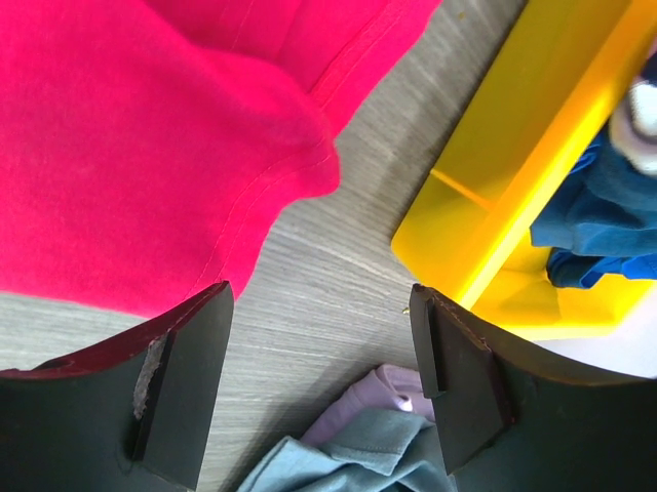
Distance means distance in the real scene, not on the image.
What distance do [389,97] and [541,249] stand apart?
208 millimetres

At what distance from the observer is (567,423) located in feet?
0.183

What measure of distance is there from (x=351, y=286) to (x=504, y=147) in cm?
10.6

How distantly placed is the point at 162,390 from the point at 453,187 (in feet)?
0.459

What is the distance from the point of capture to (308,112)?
0.126 meters

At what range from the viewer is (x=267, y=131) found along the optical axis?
0.128 metres

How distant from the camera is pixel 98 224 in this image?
0.128 meters

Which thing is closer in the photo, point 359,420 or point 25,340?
point 25,340

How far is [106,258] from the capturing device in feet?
0.436

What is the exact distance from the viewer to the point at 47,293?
0.429 ft

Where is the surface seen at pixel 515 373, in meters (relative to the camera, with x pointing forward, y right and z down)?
(0.071, 0.033, 0.023)

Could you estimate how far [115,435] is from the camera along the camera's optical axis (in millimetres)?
69

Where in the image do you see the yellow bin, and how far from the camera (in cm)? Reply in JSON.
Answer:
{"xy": [513, 185], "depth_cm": 15.0}

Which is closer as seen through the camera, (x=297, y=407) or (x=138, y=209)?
(x=138, y=209)

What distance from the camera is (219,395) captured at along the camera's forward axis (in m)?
0.220

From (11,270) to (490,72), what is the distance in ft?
0.655

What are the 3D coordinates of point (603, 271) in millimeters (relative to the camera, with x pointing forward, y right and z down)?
(298, 205, 19)

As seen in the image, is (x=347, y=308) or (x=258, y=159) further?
(x=347, y=308)
